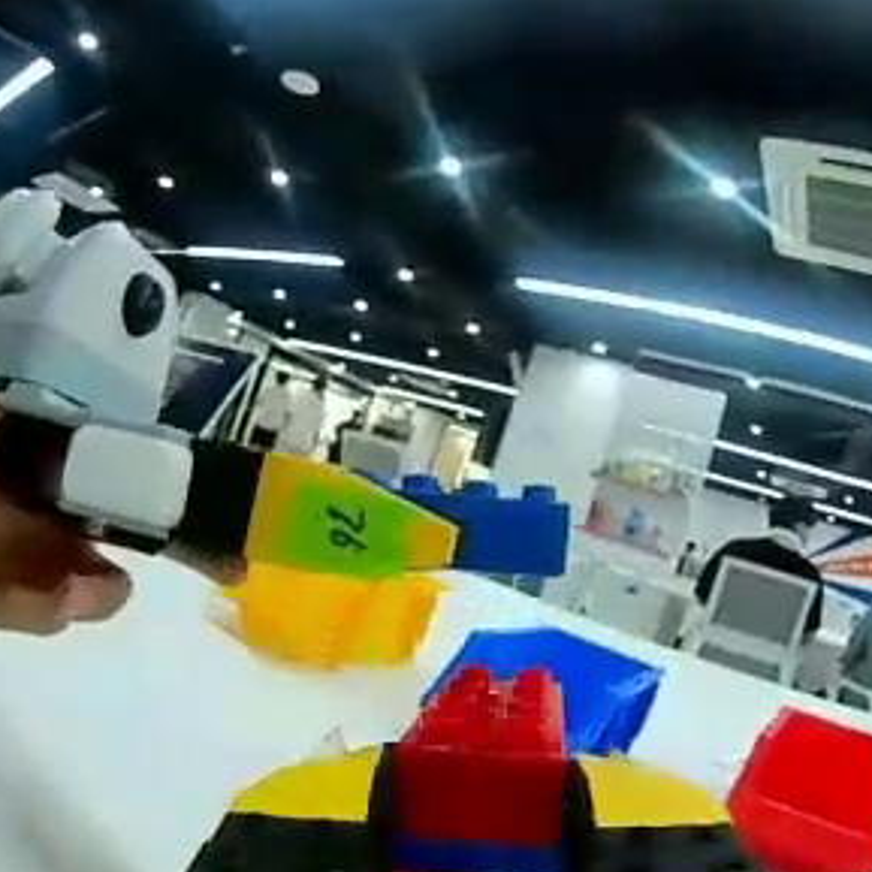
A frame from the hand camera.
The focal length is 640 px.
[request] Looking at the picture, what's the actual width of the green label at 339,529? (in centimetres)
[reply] About 1.9 centimetres, judging by the image.
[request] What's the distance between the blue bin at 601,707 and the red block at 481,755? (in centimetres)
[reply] Somewhere around 28.5 centimetres.
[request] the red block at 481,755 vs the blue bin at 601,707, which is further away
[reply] That's the blue bin.
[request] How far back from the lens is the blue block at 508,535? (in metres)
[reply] 0.159 metres from the camera.
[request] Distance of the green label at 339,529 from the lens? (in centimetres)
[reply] It's roughly 14.3 centimetres from the lens.
